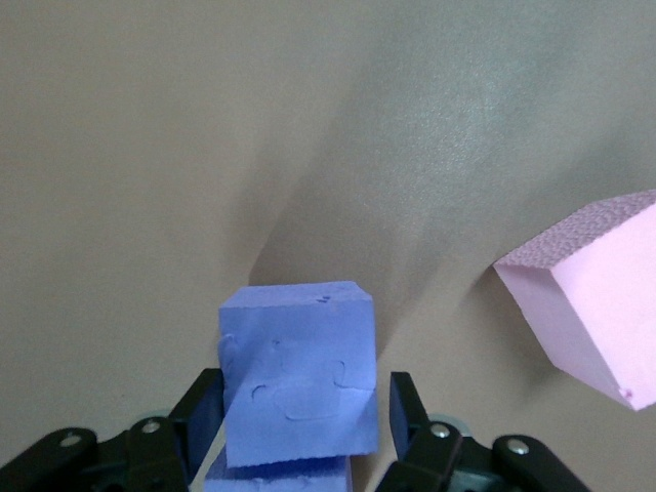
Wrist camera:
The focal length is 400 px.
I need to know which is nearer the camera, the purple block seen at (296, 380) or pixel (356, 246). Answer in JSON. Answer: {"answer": "purple block seen at (296, 380)"}
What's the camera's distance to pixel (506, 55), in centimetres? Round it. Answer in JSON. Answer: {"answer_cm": 20}
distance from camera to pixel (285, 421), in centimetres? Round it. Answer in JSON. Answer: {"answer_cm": 15}
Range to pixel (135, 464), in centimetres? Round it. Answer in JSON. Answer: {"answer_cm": 9}
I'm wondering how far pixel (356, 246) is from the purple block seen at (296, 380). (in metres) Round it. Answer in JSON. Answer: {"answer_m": 0.08}
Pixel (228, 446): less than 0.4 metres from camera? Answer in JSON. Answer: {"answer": true}
